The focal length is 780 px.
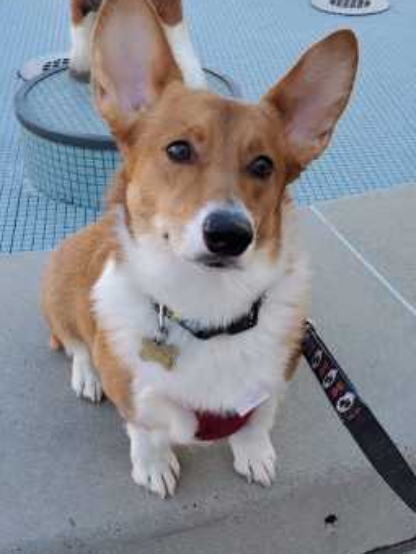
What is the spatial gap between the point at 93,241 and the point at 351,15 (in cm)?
513

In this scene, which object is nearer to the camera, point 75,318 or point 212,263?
point 212,263

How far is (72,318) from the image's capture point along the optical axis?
193 centimetres

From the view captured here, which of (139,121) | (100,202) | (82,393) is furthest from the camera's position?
(100,202)

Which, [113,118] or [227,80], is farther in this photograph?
[227,80]

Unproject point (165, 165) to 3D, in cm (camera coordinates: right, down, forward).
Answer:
(-8, -22, 157)

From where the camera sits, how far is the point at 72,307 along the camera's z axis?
6.27 feet

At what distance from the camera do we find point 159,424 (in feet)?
5.45

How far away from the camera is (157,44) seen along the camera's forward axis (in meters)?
1.64

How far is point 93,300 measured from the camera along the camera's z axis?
5.71 feet

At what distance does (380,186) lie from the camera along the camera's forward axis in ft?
13.9

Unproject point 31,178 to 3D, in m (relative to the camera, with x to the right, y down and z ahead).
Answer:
(-0.92, -0.52, 4.15)

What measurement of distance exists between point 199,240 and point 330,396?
51cm

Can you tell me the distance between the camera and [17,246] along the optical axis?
379cm

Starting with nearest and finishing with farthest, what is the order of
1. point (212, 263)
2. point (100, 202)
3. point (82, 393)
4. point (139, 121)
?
1. point (212, 263)
2. point (139, 121)
3. point (82, 393)
4. point (100, 202)

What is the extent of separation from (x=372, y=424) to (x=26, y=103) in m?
3.07

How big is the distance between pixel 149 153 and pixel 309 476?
0.81 metres

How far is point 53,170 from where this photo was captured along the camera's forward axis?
3.91m

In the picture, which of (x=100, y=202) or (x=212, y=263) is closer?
(x=212, y=263)

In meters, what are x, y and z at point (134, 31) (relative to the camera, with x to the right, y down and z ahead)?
(-0.15, -0.51, 1.64)

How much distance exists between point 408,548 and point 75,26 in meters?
3.32

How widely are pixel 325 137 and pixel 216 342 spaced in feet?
1.67

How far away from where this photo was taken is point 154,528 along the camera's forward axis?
1.67 meters
